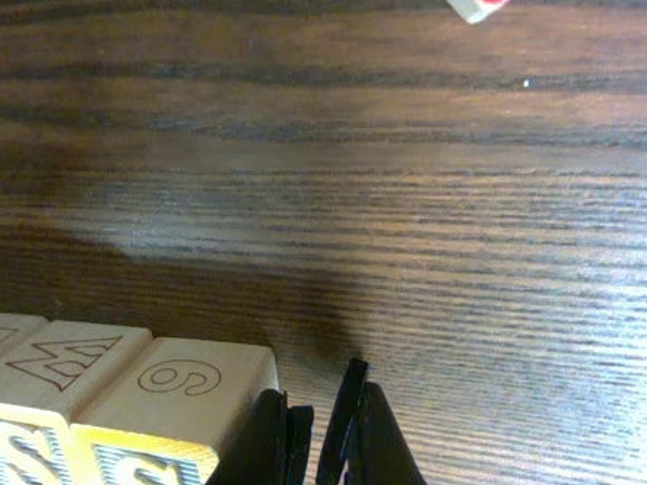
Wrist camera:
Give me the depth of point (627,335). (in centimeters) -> 8.7
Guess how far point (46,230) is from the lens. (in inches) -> 4.2
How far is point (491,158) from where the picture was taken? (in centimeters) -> 8.1
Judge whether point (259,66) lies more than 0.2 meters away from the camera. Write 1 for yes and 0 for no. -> 0
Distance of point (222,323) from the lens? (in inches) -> 4.2
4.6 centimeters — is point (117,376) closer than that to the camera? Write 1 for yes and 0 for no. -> 0
